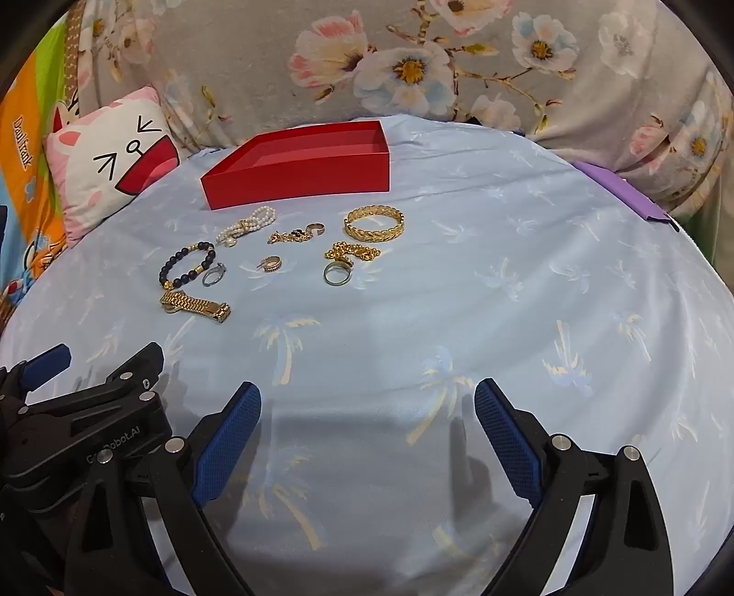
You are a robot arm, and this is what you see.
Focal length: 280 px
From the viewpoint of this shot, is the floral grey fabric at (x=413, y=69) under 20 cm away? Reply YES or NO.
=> NO
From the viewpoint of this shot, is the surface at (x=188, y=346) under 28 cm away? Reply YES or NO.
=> YES
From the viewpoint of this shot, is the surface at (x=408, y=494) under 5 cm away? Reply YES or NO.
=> NO
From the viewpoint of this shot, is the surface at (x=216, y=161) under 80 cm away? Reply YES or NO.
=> YES
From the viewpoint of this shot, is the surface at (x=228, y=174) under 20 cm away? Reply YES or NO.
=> NO
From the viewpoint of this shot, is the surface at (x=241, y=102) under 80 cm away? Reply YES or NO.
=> YES
